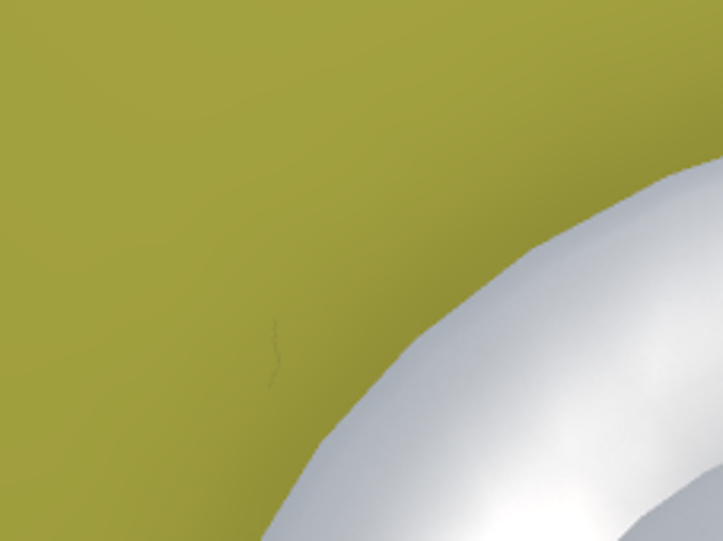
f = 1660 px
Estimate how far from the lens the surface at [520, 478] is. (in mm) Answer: The depth is 195 mm.
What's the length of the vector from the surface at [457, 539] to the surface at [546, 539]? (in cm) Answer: Best guess: 1.2 cm.
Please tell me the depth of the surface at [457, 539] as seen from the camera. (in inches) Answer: It's about 7.8 in away.
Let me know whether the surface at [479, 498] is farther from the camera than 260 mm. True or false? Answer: false
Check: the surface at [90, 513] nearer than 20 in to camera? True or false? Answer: true
